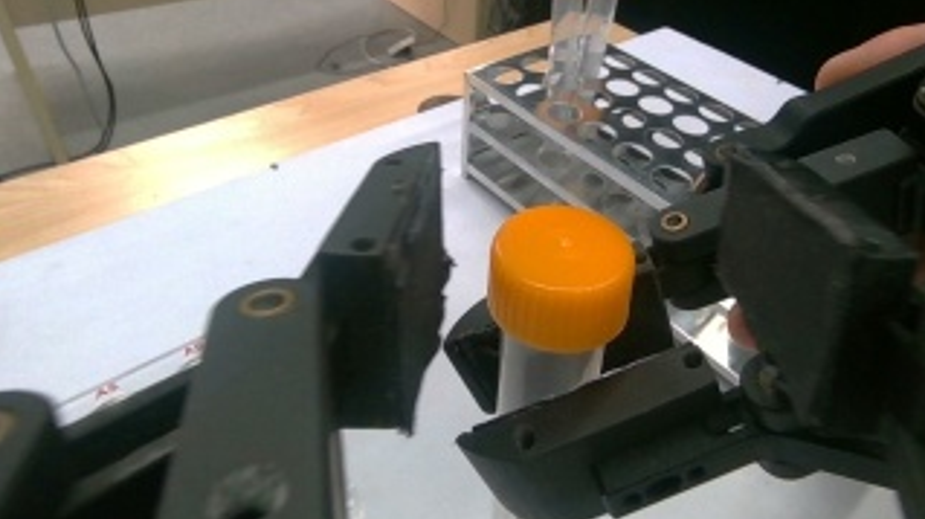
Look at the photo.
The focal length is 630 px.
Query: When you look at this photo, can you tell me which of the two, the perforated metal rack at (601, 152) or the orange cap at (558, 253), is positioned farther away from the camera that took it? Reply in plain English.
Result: Comparing the perforated metal rack at (601, 152) with the orange cap at (558, 253), the object at greater depth is the perforated metal rack.
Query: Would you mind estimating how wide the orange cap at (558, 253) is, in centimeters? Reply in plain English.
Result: Edge to edge, the orange cap at (558, 253) spans 1.9 centimeters.
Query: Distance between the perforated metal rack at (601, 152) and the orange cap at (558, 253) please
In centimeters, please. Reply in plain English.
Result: From the perforated metal rack at (601, 152) to the orange cap at (558, 253) it is 21.3 centimeters.
